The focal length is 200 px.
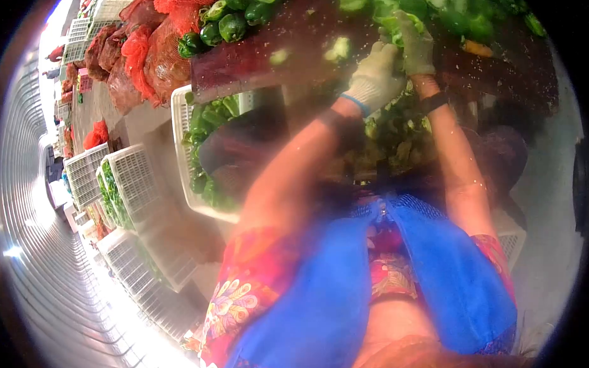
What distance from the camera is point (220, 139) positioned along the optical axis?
36.0 cm

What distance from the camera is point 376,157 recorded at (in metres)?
0.48

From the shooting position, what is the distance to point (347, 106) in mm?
271

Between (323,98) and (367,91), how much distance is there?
12.5 cm

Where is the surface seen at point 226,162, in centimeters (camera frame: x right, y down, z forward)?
(-13.4, -4.3, 36.4)

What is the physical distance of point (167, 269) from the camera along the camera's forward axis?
958mm

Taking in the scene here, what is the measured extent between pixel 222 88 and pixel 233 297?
45.8cm

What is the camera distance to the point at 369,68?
26.2 cm

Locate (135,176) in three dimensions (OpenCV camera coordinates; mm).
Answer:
(-910, -45, 838)

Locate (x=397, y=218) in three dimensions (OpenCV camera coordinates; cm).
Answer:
(11.7, 3.8, 19.7)

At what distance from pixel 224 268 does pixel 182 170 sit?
25.68 inches

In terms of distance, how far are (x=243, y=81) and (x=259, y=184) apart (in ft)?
0.93

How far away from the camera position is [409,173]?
468 millimetres

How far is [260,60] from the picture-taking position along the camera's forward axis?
1.222ft

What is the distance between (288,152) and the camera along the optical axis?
281 mm

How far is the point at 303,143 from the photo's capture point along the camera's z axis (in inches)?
11.00
